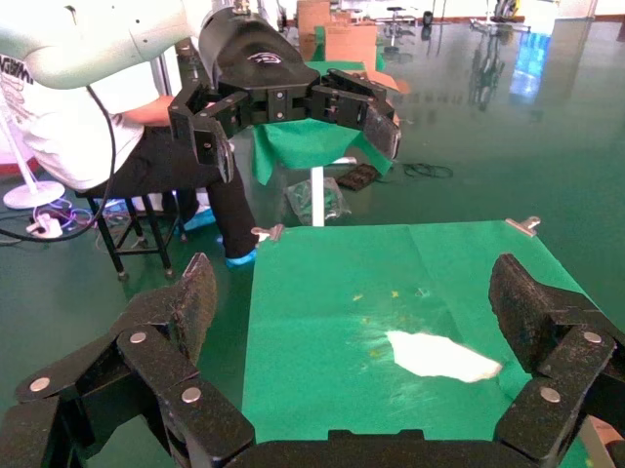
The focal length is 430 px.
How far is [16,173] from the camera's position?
270.4cm

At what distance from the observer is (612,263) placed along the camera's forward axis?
5.795ft

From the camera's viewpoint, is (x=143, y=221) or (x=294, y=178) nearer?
(x=143, y=221)

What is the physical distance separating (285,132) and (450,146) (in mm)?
1402

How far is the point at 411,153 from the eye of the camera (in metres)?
2.70

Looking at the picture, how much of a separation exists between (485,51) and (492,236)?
4.49m

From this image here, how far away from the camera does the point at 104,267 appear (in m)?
1.98

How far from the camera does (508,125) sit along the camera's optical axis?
10.001ft

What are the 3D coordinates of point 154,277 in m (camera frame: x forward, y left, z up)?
(1.915, 0.703, -0.194)

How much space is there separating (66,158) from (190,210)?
0.84m

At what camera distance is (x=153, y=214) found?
5.747 feet

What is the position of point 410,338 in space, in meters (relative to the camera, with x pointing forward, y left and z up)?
(0.655, -0.152, -0.163)

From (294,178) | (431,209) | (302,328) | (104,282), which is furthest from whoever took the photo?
(294,178)

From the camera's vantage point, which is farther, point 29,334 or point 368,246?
point 29,334

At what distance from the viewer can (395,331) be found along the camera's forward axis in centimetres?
66.6

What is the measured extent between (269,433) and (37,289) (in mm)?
1762

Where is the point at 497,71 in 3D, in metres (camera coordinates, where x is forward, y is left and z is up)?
(4.037, -1.775, 1.560)

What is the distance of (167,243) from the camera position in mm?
2034

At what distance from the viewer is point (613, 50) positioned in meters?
4.50

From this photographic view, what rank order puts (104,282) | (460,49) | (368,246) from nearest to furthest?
(368,246), (104,282), (460,49)

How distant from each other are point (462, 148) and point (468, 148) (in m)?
0.04

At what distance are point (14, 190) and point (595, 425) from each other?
284.3 cm

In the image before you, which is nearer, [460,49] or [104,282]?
[104,282]
